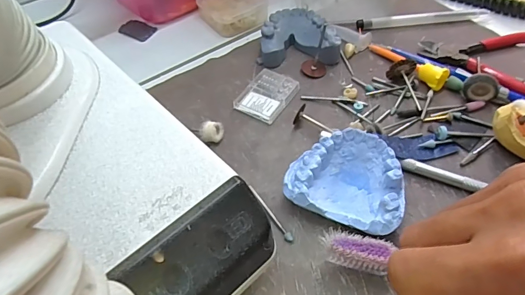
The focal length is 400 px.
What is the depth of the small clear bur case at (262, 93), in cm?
31.3
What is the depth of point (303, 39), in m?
0.334
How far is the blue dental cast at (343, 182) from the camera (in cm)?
24.7
